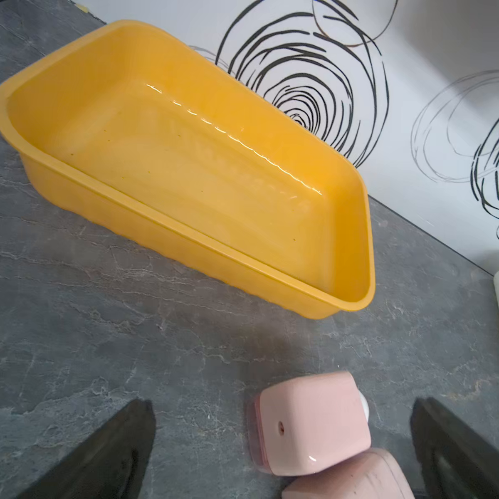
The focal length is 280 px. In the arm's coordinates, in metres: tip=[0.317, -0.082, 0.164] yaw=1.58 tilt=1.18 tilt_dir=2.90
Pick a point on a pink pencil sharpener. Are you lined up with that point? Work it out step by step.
Pink pencil sharpener: at (307, 416)
Where the gripper would land if it went straight down: (169, 443)
Offset right in the picture ≈ 0.068 m
Offset up in the picture ≈ 0.011 m
Picture right, in the arm's axes = (cos(yaw), sin(yaw)) = (cos(1.58), sin(1.58)) = (-0.009, 1.000)
Picture up, in the arm's axes = (-sin(yaw), cos(yaw)) = (-1.000, -0.009)
Move = offset right · picture right + offset up · picture up = 0.068 · (-0.009, 1.000) + 0.011 · (-1.000, -0.009) = (-0.012, 0.068) m
Target = tip + move = (0.317, -0.082) + (-0.012, 0.068) = (0.305, -0.014) m
Length of the move = √((-0.012)² + 0.068²) = 0.069 m
Lined up (within 0.02 m)? 0.069 ≥ 0.02, so no
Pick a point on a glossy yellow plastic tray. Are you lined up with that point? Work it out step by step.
Glossy yellow plastic tray: at (149, 144)
Where the gripper would land if it went straight down: (169, 443)
Offset right in the picture ≈ -0.087 m
Offset up in the picture ≈ 0.273 m
Picture right, in the arm's axes = (cos(yaw), sin(yaw)) = (cos(1.58), sin(1.58)) = (-0.009, 1.000)
Picture up, in the arm's axes = (-sin(yaw), cos(yaw)) = (-1.000, -0.009)
Move = offset right · picture right + offset up · picture up = -0.087 · (-0.009, 1.000) + 0.273 · (-1.000, -0.009) = (-0.272, -0.089) m
Target = tip + move = (0.317, -0.082) + (-0.272, -0.089) = (0.045, -0.171) m
Length of the move = √((-0.272)² + (-0.089)²) = 0.286 m
Lined up (within 0.02 m)? 0.286 ≥ 0.02, so no
